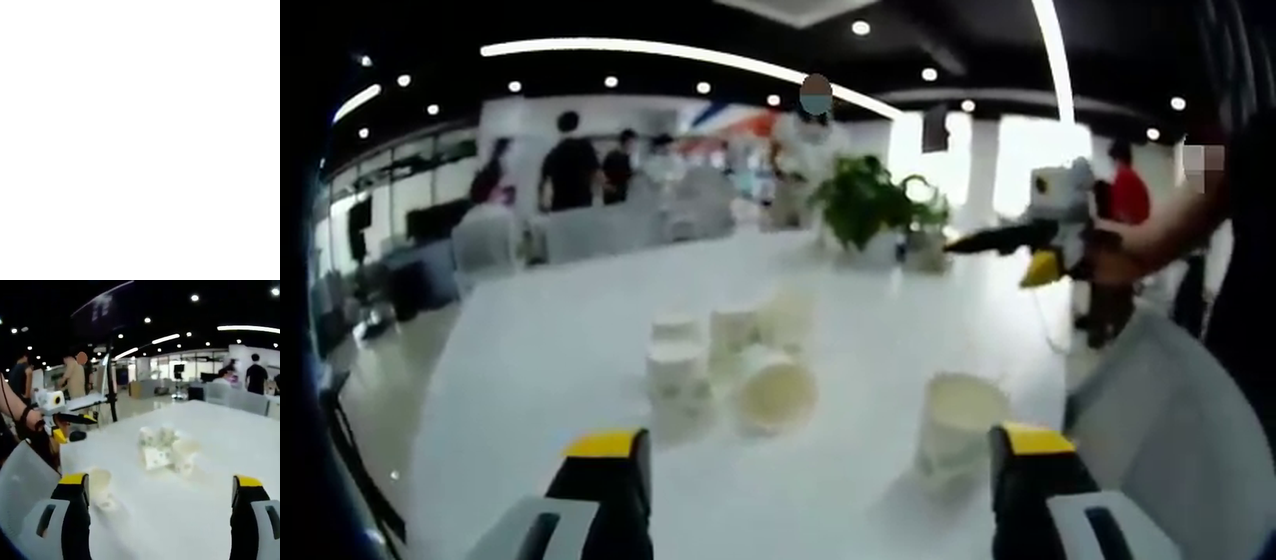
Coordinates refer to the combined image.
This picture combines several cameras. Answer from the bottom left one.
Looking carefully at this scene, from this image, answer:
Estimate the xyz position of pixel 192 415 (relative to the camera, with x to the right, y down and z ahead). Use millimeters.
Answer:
(349, -34, 768)

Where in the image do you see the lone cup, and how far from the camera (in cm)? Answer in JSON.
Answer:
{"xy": [99, 485], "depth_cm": 20.0}

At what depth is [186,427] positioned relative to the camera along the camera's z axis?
0.598 metres

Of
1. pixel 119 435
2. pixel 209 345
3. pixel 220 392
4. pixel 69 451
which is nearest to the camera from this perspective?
pixel 69 451

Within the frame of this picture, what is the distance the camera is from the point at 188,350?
4753 millimetres

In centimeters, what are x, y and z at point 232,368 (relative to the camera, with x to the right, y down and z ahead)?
(216.8, -128.7, 217.1)

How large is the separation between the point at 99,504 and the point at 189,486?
0.714ft

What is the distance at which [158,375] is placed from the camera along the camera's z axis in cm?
546.1

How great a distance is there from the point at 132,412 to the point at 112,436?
308.6cm

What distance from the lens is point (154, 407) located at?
13.137 feet

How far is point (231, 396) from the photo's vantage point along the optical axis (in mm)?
900

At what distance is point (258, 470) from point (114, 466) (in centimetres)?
47.4

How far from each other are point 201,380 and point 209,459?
5.176 meters

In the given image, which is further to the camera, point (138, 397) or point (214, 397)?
point (138, 397)

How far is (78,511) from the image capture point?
0.056 meters

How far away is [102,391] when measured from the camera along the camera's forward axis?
65.7 cm

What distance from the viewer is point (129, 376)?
5.663m

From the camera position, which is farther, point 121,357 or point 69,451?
point 121,357
